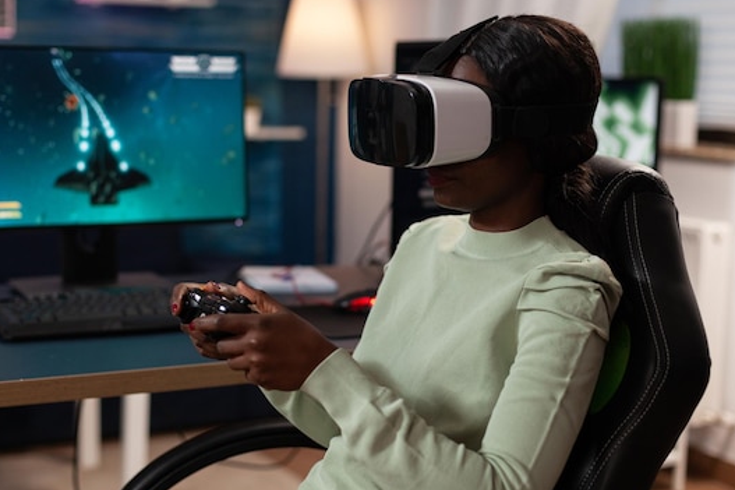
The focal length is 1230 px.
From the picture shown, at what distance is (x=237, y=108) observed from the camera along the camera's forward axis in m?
2.44

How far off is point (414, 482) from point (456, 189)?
33 cm

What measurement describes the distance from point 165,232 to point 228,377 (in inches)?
74.0

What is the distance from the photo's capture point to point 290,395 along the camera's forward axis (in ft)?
4.95

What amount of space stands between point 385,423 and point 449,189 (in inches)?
10.9

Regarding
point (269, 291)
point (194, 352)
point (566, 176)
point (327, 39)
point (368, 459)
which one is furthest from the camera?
point (327, 39)

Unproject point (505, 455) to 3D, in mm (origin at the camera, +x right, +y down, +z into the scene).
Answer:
(131, 200, 1165)

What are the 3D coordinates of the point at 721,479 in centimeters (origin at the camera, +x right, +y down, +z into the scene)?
(97, 64, 336)

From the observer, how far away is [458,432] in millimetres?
1311

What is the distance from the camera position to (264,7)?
4.46 meters

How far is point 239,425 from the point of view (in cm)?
167

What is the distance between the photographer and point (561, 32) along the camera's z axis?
4.12 ft

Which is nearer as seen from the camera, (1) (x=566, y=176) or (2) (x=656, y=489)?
(1) (x=566, y=176)

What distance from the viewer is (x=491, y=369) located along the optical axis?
1.29 m

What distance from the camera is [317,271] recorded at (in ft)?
8.13

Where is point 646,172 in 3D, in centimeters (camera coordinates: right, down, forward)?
(32, -8, 140)

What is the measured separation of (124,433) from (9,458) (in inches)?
21.9

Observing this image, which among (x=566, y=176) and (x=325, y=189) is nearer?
(x=566, y=176)

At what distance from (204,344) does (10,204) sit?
1.11 meters

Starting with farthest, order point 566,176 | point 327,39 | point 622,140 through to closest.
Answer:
point 327,39
point 622,140
point 566,176

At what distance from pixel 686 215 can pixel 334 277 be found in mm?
1350

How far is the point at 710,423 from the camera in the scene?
10.8 feet

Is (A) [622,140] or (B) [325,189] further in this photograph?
(B) [325,189]
